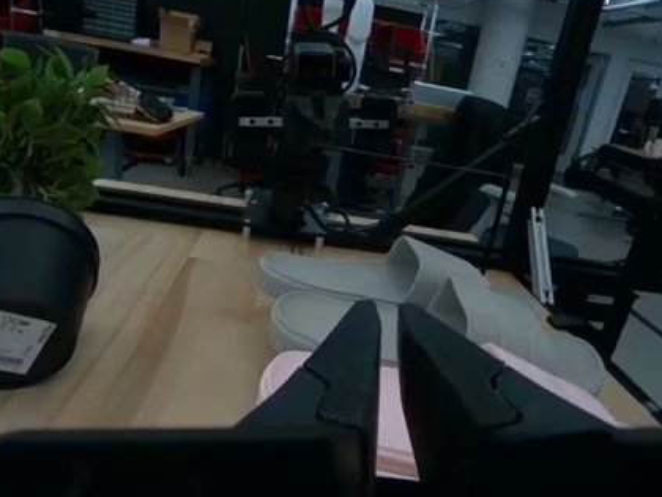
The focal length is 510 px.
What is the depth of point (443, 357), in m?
0.078
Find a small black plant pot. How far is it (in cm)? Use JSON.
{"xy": [11, 267], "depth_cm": 34.3}
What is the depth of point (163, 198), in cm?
79.7
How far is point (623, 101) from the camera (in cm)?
517.9
